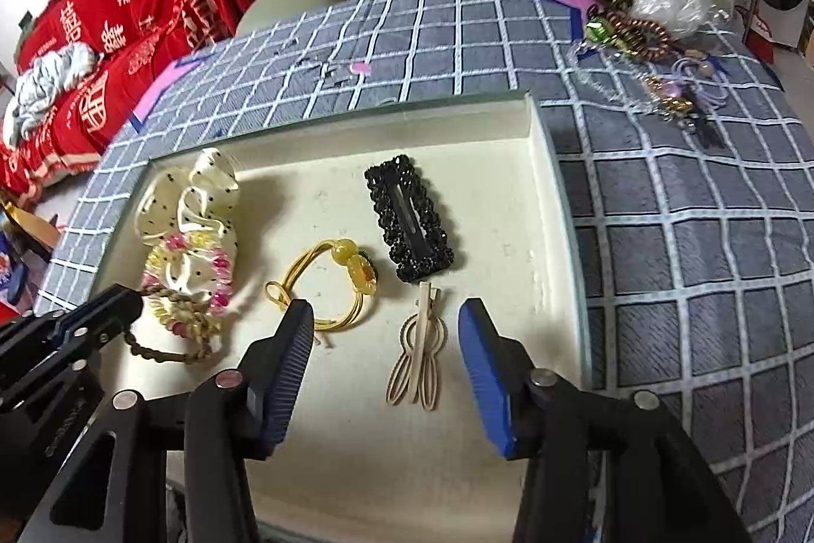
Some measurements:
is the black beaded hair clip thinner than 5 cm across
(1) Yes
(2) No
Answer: 1
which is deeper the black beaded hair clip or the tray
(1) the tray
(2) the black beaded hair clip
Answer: 2
